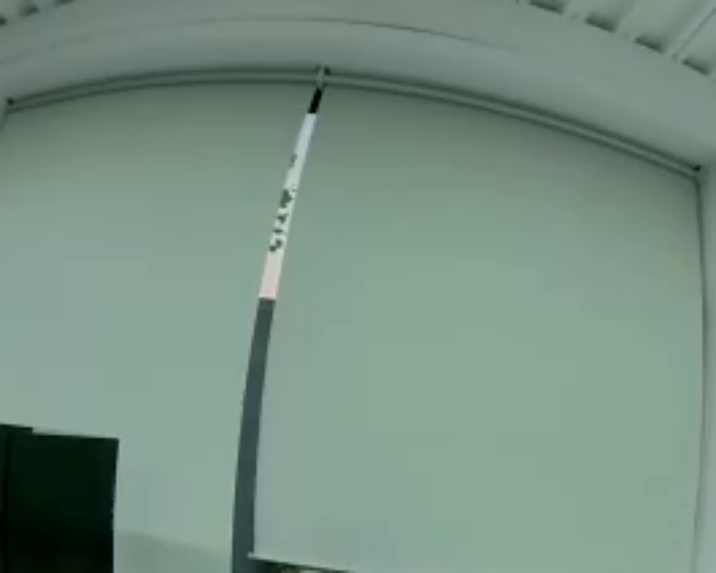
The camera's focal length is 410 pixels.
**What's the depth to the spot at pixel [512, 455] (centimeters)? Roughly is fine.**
120 cm

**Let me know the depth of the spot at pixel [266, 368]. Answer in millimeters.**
1402 mm

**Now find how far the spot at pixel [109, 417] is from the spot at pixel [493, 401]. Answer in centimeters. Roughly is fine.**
136 cm

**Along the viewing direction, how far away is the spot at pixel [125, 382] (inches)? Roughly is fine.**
56 in

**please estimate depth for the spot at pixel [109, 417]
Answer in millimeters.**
1374 mm

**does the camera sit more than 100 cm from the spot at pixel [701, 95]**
yes

